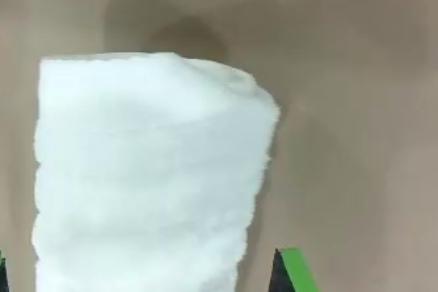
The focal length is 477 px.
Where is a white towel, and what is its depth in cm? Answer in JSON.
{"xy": [146, 215], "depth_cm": 14.9}
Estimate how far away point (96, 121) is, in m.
0.139
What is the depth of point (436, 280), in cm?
20.2
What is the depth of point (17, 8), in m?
0.213
